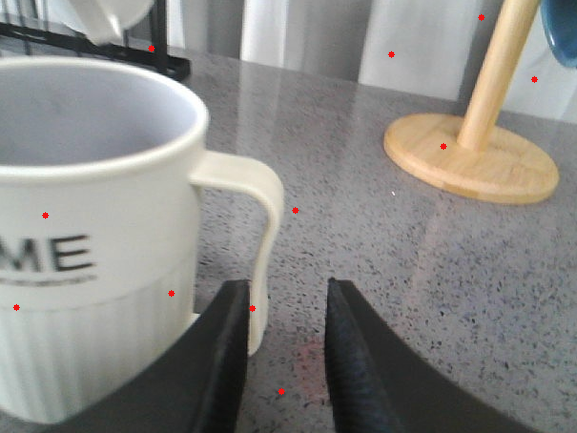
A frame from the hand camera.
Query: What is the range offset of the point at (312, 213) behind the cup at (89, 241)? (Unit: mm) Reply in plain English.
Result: How much farther the point at (312, 213) is than the cup at (89, 241) from the camera: 160 millimetres.
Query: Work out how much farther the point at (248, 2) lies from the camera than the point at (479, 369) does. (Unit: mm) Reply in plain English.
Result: Relative to the point at (479, 369), the point at (248, 2) is further back by 306 millimetres.
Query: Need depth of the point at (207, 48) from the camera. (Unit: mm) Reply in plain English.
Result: In camera coordinates, the point at (207, 48) has a depth of 550 millimetres.
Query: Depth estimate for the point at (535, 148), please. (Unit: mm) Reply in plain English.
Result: The distance from the camera to the point at (535, 148) is 374 millimetres.
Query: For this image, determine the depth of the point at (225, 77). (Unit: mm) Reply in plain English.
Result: The z-distance from the camera to the point at (225, 77) is 465 millimetres.
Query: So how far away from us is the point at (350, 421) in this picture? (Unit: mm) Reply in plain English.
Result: The z-distance from the camera to the point at (350, 421) is 101 millimetres.
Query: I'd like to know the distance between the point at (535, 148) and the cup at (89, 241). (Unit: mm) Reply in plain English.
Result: In the real scene, the point at (535, 148) and the cup at (89, 241) are separated by 363 millimetres, point to point.
